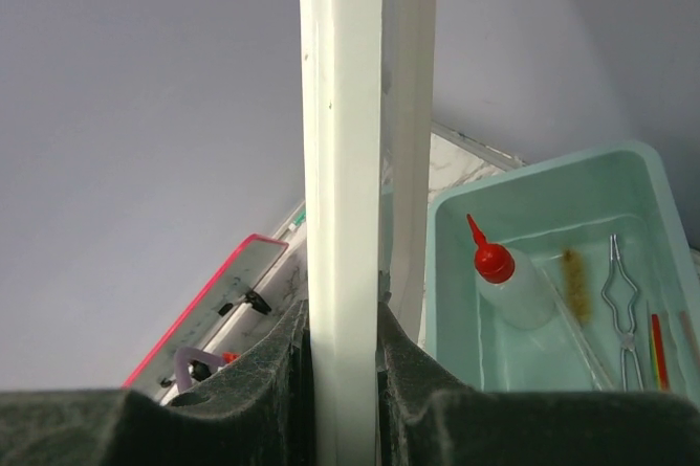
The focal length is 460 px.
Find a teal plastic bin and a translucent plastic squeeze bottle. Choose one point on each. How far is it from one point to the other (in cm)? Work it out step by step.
Teal plastic bin: pixel (551, 206), depth ≈ 49.4 cm
Translucent plastic squeeze bottle: pixel (510, 285), depth ≈ 43.8 cm
Difference across the image ≈ 10.3 cm
Depth difference = 49.4 − 43.8 = 5.6 cm
Total distance = √(difference across the image² + depth difference²) = √(10.3² + 5.6²) = 11.7 cm
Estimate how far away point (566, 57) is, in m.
0.391
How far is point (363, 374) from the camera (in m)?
0.086
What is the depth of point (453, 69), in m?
0.575
